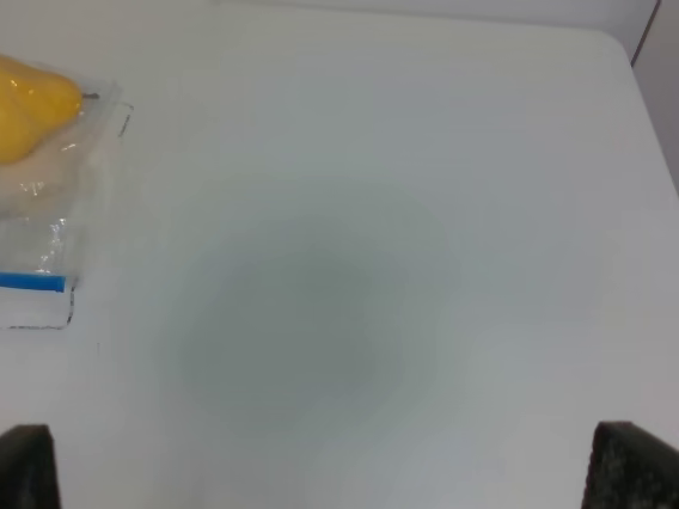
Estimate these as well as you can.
How far to the side of the end effector does the yellow fruit lie? Measure in centimeters. left 19.6
Along the approach vector, what's the offset from the TCP to the yellow fruit? Measure in centimeters. 39.9
